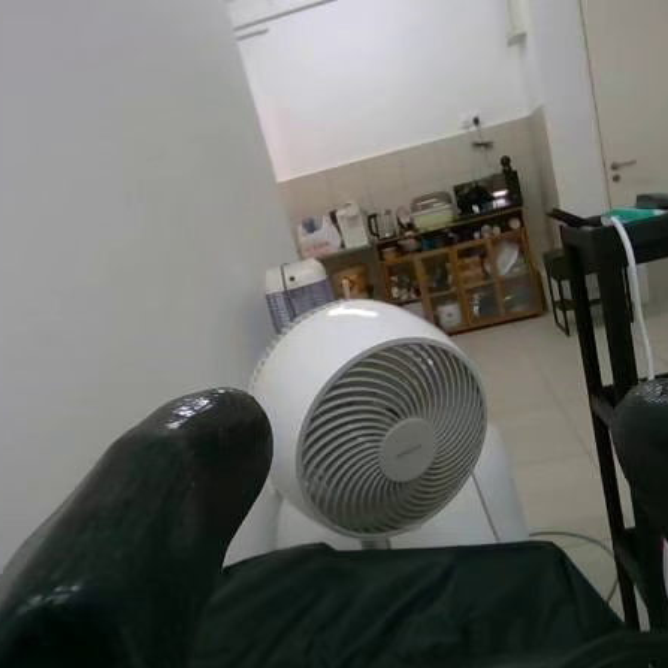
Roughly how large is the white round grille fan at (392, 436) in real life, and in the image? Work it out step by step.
True span ~ 27.8 cm
Edges: (272, 347), (460, 487)
Span in the image = sqrt((460 - 272)**2 + (487 - 347)**2) = 234 px
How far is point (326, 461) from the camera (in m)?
0.623
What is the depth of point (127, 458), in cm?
7.3
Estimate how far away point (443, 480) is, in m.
0.719
